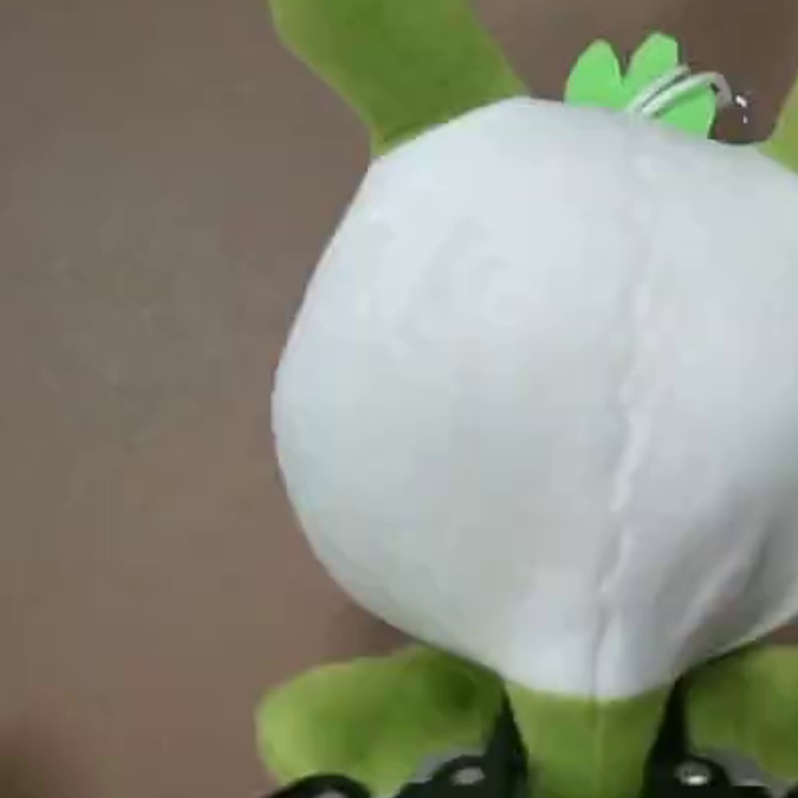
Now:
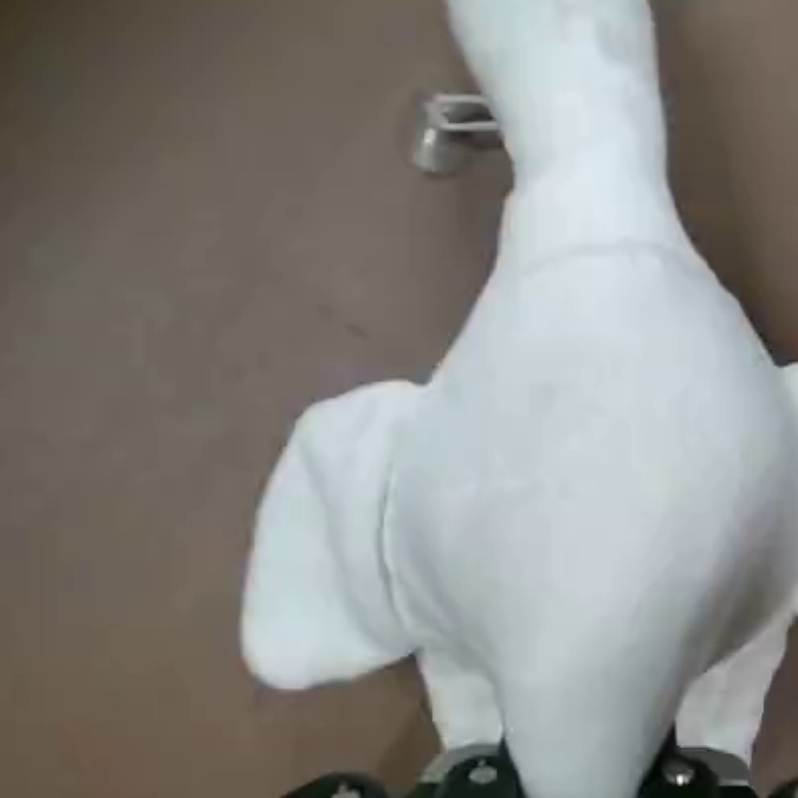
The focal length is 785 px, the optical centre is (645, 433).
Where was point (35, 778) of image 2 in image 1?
out of view
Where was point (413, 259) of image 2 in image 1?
out of view
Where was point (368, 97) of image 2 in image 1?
out of view
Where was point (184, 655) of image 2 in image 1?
out of view
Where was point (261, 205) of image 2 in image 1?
out of view
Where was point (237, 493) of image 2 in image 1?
out of view
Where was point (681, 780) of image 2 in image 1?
on the gripper
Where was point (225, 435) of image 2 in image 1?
out of view
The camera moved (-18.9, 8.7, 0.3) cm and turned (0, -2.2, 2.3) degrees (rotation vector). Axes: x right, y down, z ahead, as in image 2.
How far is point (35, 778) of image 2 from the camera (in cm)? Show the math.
Same point in image 1: out of view, so can't triangulate
Depth by eye ≈ 21.4 cm
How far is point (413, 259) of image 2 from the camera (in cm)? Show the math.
Same point in image 1: out of view, so can't triangulate
Depth by eye ≈ 22.0 cm
